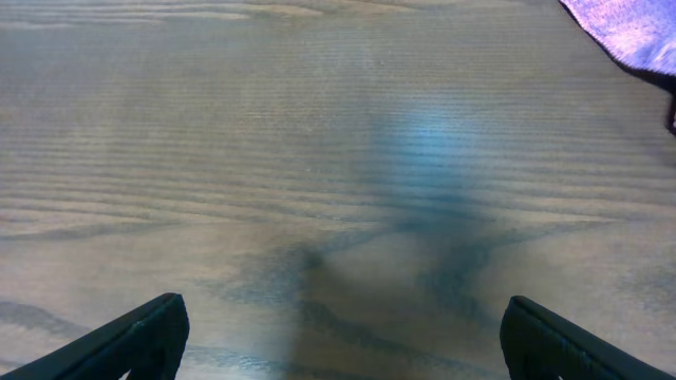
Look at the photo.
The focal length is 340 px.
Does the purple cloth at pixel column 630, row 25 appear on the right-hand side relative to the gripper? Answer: yes
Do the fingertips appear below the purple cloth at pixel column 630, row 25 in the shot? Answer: Yes.
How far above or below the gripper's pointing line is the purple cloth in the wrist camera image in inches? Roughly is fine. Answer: Looking through the wrist camera, the vertical separation between the gripper's forward line and the purple cloth is 3 in up.
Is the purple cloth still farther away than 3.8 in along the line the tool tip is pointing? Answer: yes
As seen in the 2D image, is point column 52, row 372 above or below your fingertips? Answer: In the 2D image, point column 52, row 372 is below the fingertips.
